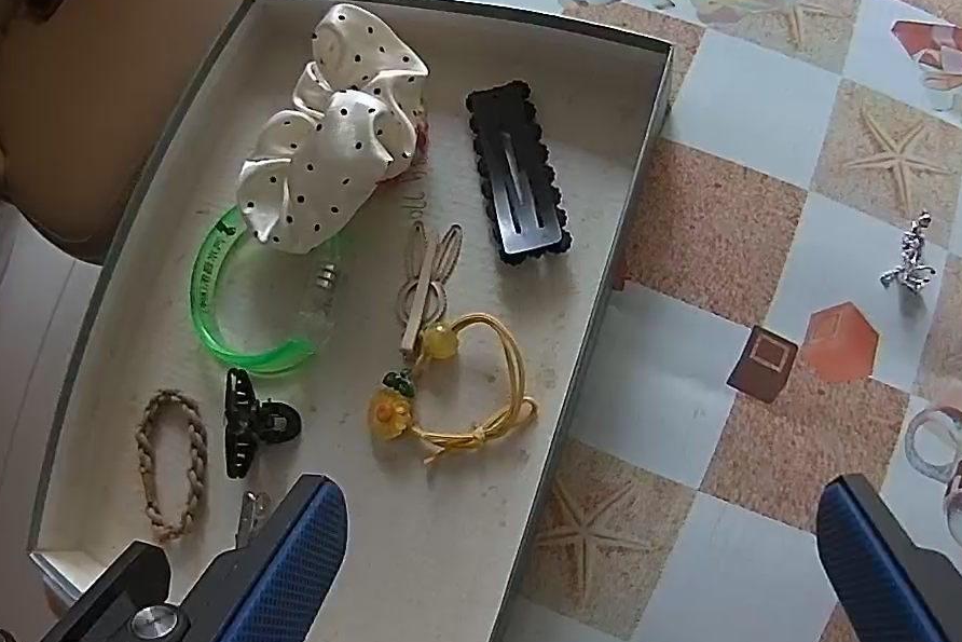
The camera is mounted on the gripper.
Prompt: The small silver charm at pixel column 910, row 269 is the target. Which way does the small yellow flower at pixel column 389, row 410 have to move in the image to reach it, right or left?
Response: right

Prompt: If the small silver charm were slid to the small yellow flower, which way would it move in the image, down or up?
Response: down

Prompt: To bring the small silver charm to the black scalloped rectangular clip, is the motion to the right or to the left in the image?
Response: left

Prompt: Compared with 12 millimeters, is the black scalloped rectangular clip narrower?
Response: no

